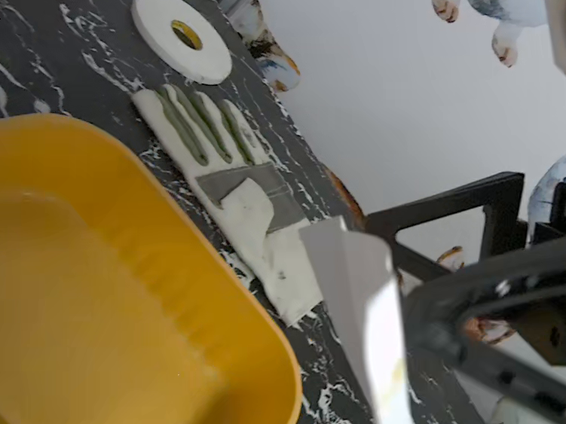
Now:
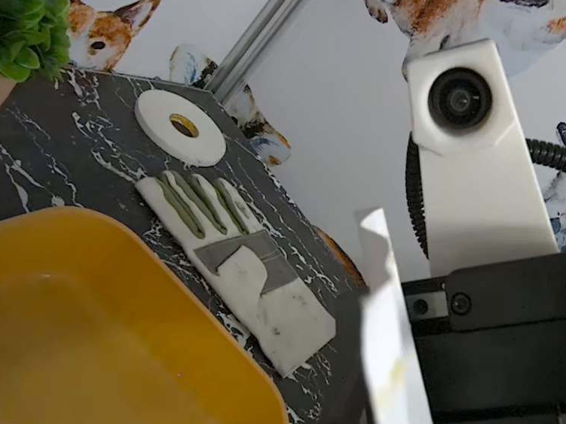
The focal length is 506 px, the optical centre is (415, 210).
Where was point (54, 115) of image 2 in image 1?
[39, 5]
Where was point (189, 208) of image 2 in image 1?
[191, 130]
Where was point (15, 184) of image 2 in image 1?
out of view
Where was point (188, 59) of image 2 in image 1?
out of view
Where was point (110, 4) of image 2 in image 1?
out of view
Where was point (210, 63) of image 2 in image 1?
out of view
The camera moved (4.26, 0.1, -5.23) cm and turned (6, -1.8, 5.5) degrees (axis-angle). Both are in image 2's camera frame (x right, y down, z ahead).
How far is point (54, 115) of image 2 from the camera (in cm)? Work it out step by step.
Same point in image 1: (39, 5)
Lens distortion: small, but non-square pixels can throw off triangulation
Estimated depth ≈ 51.6 cm
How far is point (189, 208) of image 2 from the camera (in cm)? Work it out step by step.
Same point in image 1: (191, 130)
Lens distortion: small
Without the rotation = (191, 130) rotated by (-6, 1.8, -5.5) degrees = (208, 205)
Shift in x = 208 − 189 = 19 px
Pixels from centre = 208 − 415 = -207 px
Depth = (focal length × move right − pixels from centre × move ahead) / shift = (506 × 4.26 − (-207) × (-5.23)) / 19 = (2155.56 − 1082.61) / 19 = 1072.95 / 19 = 56.5 cm
